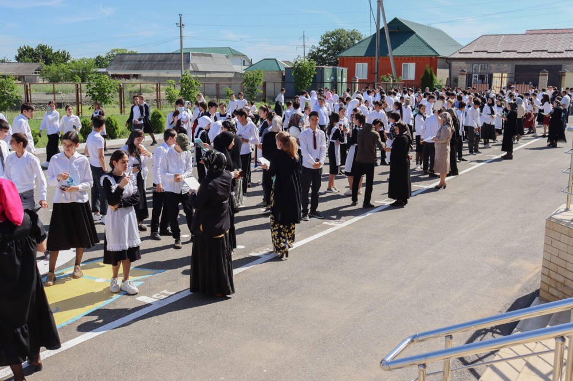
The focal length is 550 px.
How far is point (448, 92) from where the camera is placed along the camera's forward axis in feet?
83.1

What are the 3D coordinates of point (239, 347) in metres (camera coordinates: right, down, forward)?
(-0.48, 1.60, 5.57)

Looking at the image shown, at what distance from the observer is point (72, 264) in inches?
319

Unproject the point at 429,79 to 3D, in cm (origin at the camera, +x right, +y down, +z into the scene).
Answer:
(1217, -944, 4653)

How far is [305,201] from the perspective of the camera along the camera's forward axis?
34.6 feet

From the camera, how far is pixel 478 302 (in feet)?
22.1

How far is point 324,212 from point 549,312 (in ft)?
25.7

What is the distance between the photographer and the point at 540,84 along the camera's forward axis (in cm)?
4544

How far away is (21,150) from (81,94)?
20260 millimetres

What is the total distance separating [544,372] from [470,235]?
4.90m

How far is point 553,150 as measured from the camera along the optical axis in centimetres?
2022

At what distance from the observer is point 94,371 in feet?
16.7

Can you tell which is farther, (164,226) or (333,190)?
(333,190)

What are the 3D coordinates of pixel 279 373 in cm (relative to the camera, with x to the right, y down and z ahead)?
(-7, 171, 511)

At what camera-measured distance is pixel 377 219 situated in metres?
10.7

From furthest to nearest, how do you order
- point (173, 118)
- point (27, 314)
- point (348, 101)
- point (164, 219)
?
point (348, 101)
point (173, 118)
point (164, 219)
point (27, 314)

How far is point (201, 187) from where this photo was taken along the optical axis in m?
6.59

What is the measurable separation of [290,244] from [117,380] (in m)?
4.23

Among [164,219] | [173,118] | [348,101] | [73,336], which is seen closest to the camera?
[73,336]

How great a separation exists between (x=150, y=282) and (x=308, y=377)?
3.11 metres

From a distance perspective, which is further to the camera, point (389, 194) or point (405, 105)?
point (405, 105)

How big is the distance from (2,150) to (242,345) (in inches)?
231

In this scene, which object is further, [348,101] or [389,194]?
[348,101]
